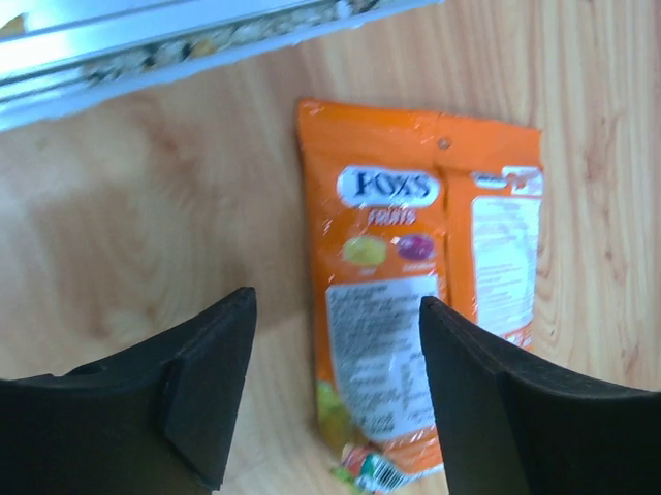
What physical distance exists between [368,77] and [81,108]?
100mm

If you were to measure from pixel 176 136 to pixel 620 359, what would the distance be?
35.0 centimetres

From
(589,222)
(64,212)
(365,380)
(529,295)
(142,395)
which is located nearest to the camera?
(142,395)

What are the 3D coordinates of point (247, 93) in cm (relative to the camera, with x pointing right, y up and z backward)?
(-3.1, 5.4, -13.8)

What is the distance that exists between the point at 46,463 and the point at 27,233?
90 mm

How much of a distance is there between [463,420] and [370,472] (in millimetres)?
82

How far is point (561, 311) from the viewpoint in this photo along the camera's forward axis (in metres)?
0.257

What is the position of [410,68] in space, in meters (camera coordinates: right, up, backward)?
(0.030, 0.076, -0.166)

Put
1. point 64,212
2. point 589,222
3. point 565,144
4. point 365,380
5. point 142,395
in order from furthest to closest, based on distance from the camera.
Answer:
1. point 589,222
2. point 565,144
3. point 365,380
4. point 64,212
5. point 142,395

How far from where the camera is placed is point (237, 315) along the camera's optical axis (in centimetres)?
12.4

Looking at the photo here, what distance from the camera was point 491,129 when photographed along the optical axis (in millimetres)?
182

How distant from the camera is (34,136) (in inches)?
4.40

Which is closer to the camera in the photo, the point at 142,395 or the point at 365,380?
the point at 142,395

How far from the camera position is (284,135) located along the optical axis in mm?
147

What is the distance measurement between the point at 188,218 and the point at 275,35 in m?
0.073

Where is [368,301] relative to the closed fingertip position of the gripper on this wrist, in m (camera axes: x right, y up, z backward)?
(0.013, -0.001, -0.003)

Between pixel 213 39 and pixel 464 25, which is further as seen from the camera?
pixel 464 25

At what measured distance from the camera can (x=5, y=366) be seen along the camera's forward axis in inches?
4.69

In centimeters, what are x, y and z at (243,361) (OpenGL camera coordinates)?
(-3.1, -3.7, -13.4)

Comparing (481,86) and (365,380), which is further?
(481,86)

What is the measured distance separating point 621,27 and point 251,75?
8.75 inches

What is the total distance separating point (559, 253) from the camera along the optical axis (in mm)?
243

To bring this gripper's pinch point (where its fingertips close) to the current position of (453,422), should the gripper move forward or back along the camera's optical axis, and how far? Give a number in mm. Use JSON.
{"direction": "back", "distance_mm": 46}

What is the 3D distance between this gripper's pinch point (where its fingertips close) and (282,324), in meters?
0.026

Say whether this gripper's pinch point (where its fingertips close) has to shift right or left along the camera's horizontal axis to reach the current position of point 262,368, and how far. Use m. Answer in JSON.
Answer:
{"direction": "left", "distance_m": 0.029}

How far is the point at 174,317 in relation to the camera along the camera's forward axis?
0.140 meters

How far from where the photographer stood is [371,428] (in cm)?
15.4
